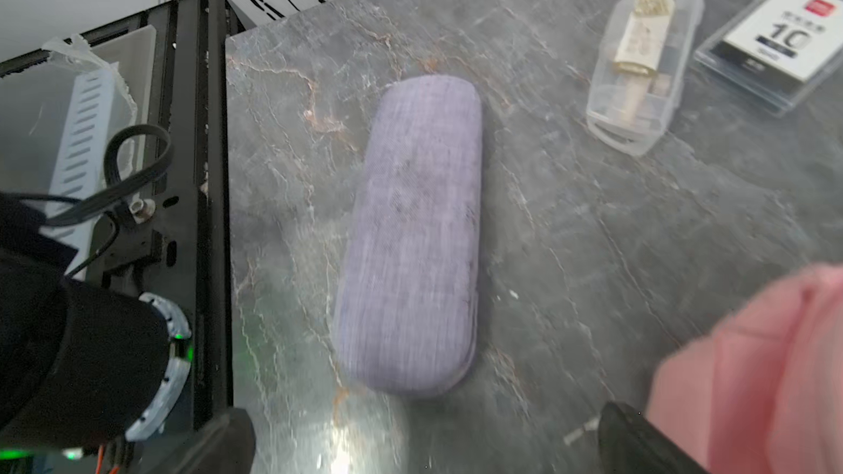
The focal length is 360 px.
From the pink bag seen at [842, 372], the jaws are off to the left as seen in the photo.
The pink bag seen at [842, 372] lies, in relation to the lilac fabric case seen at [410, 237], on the right side of it in the image.
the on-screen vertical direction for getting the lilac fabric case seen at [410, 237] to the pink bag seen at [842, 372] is down
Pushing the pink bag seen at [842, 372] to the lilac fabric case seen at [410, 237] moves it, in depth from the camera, farther
